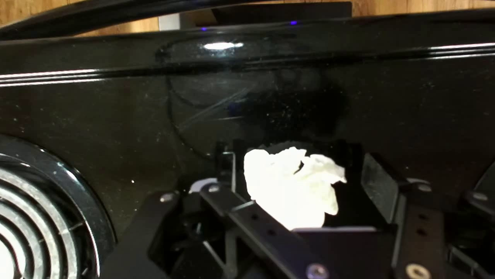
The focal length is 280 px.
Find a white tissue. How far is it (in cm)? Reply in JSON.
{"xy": [294, 196], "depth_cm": 19.4}
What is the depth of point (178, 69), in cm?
19.0
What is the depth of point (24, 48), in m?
0.192
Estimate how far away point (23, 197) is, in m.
0.194
